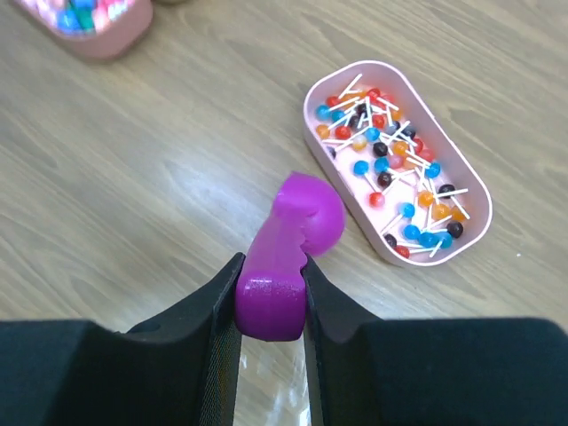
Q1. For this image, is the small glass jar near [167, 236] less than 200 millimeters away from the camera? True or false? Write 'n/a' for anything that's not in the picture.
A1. n/a

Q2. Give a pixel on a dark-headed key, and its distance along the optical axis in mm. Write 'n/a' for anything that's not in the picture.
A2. n/a

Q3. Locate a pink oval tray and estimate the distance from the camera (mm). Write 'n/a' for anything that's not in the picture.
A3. [368, 232], 302 millimeters

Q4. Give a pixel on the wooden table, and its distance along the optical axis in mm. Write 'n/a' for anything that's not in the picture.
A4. [161, 160], 342 millimeters

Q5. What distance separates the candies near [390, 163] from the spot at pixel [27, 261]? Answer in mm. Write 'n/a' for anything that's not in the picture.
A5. 350

